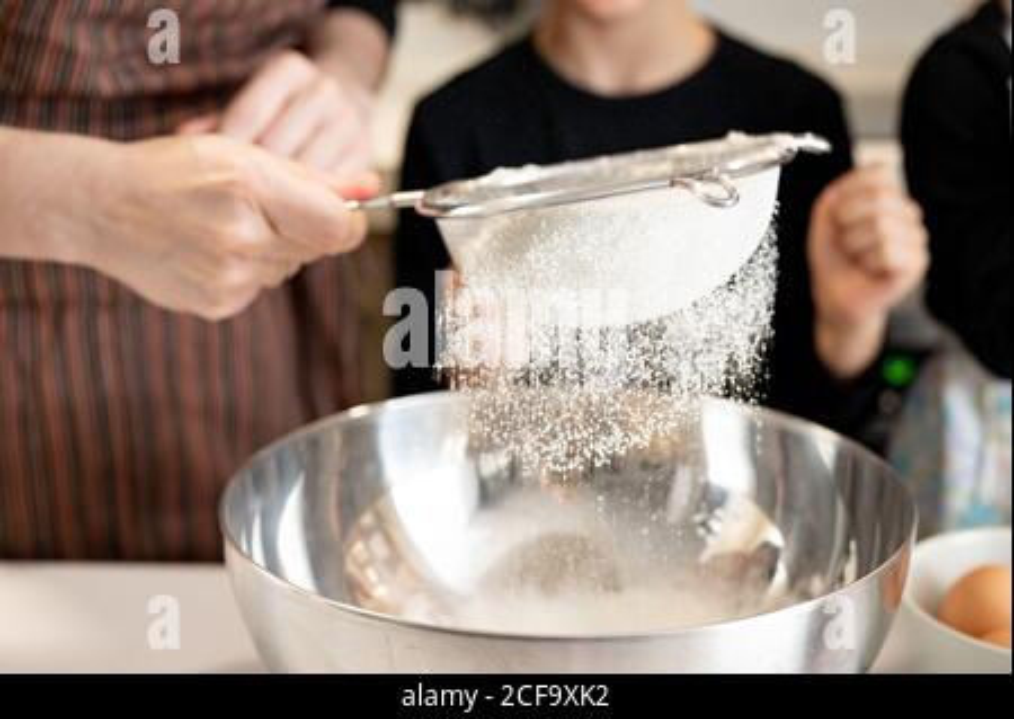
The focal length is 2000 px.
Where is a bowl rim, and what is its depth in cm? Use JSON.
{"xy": [645, 634], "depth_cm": 75.2}
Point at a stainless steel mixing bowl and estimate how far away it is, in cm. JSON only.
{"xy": [566, 551], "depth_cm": 93.2}
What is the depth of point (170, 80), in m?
1.065
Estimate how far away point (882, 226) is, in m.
1.012
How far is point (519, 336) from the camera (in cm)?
84.0
